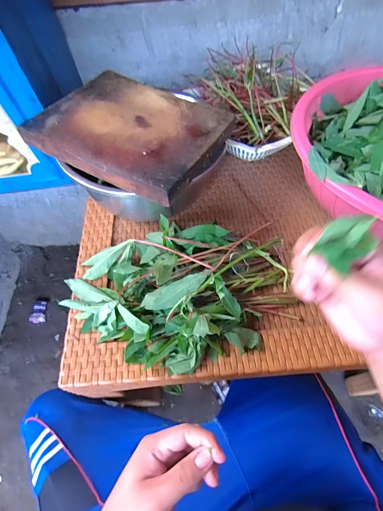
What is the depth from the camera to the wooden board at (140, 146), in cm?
50.1
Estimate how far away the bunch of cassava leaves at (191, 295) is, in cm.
46.6
